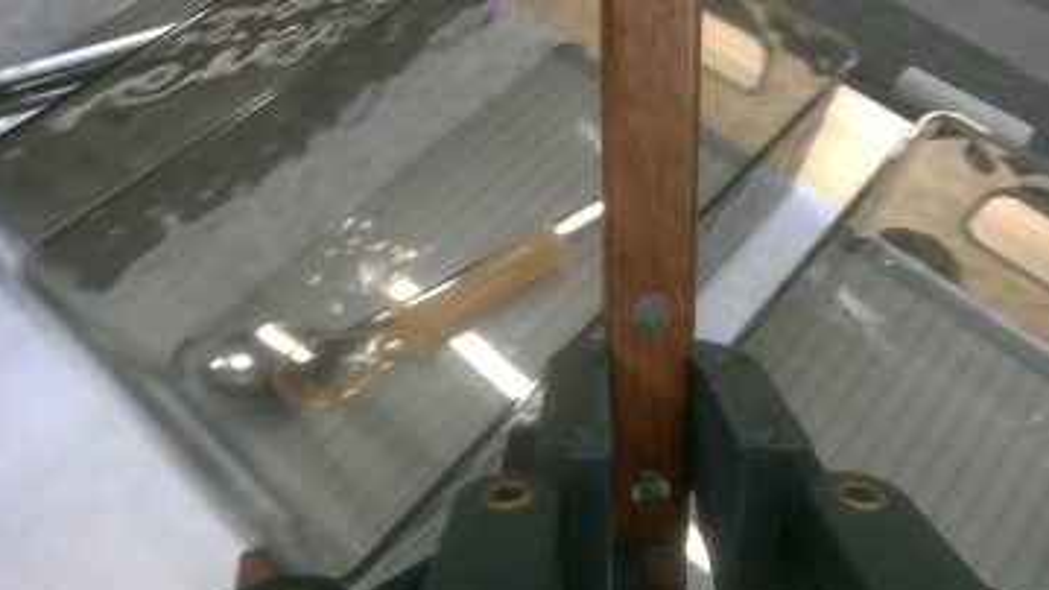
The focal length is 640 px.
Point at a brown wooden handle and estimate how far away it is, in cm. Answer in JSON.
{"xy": [445, 308], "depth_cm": 26.2}
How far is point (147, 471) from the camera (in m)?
0.24
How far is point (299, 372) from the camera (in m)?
0.25
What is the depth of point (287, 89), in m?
0.23
